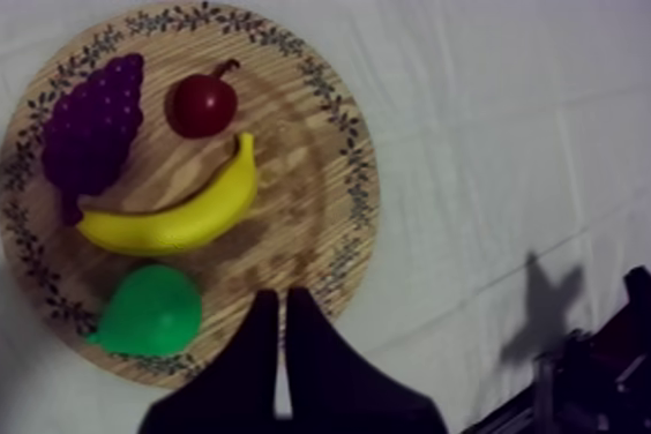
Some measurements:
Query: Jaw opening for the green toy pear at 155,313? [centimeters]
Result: 6.5 cm
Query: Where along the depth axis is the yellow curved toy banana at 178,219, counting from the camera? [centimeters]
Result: 32.5 cm
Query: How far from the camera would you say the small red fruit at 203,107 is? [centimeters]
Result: 32.1 cm
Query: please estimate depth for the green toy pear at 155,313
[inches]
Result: 11.6 in
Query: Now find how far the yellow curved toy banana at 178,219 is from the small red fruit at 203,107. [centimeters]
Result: 8.5 cm
